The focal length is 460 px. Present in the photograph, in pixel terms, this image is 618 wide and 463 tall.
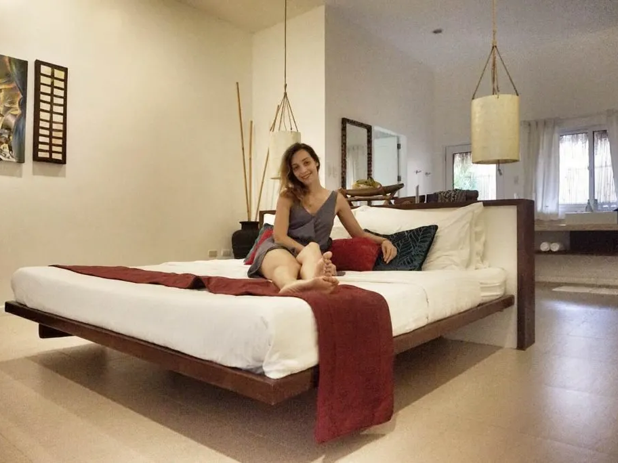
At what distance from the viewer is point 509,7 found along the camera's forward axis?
17.6 ft

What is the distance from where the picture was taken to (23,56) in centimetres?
389

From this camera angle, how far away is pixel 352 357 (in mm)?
1438

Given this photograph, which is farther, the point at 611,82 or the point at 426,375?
the point at 611,82

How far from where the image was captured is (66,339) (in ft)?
9.48

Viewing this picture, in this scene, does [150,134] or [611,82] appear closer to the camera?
[150,134]

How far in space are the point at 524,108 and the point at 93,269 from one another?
20.4 feet

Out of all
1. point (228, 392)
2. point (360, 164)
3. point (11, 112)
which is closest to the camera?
point (228, 392)

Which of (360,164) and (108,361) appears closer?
(108,361)

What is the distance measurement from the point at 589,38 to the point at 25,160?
679cm

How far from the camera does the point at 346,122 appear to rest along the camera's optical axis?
547 centimetres

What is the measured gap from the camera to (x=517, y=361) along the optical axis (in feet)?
8.04

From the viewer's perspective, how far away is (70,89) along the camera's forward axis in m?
4.18

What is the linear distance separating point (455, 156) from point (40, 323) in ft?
21.3

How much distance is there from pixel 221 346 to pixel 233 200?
14.3 feet

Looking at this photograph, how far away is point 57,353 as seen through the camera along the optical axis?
2.54 meters

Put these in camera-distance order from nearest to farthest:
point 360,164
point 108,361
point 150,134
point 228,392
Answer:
point 228,392 → point 108,361 → point 150,134 → point 360,164

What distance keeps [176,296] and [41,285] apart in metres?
1.07

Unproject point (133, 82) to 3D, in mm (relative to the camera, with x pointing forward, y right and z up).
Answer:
(4654, -1770, 1510)

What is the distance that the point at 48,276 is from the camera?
2.25m

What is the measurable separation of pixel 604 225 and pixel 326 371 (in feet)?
17.3

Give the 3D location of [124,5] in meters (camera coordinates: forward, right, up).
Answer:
(4.58, -1.83, 2.25)

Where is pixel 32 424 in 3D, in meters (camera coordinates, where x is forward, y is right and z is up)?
(1.61, -0.96, -0.67)
